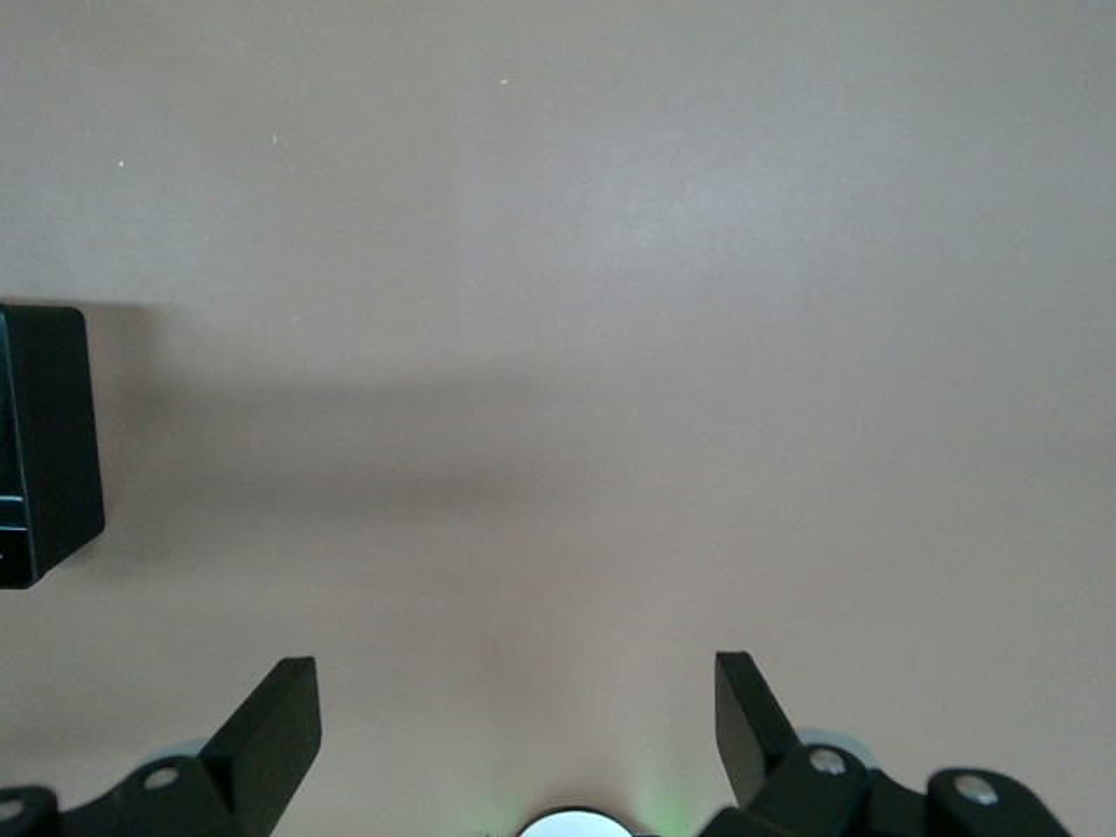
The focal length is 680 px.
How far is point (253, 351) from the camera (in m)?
0.63
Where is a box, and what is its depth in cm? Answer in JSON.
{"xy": [37, 436], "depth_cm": 56.2}
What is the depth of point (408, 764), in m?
0.72
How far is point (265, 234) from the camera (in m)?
0.61
